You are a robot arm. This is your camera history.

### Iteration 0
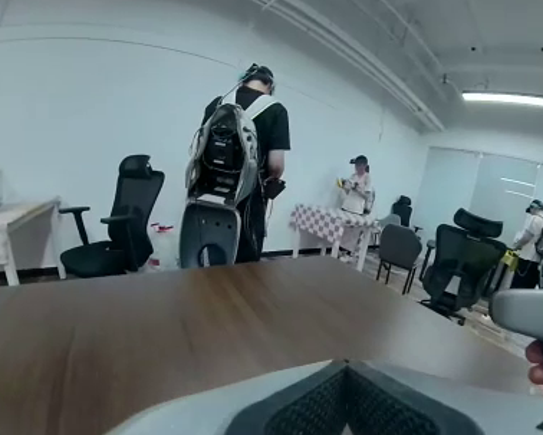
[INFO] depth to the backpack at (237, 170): 1.06 m.

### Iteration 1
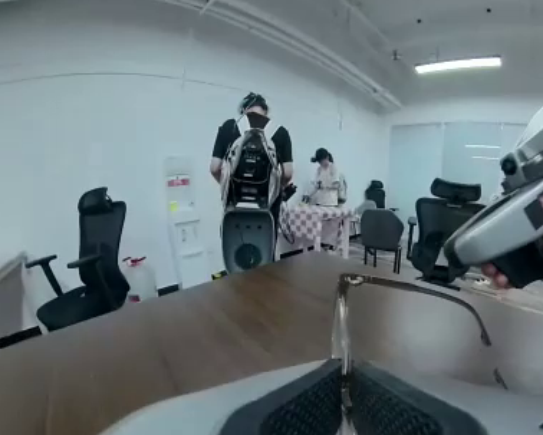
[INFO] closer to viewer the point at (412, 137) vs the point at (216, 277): The point at (216, 277).
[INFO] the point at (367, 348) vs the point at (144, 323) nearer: The point at (367, 348).
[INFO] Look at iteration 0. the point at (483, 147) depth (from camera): 2.63 m.

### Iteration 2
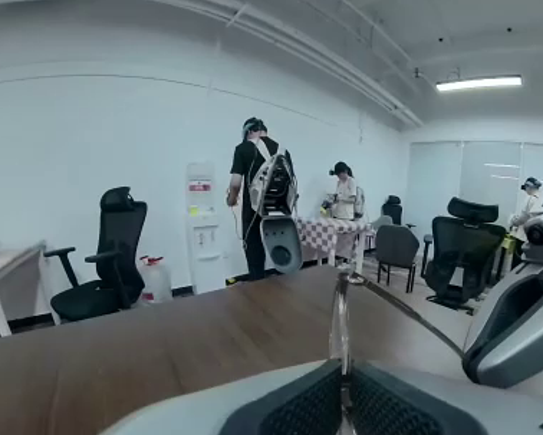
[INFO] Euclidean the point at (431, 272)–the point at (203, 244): 1.98 m.
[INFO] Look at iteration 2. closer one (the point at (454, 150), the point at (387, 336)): The point at (387, 336).
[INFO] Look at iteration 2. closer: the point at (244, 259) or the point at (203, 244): The point at (203, 244).
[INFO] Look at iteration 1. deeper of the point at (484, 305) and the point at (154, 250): The point at (154, 250).
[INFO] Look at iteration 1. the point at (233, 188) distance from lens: 1.29 m.
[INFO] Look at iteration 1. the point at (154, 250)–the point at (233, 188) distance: 1.24 m.
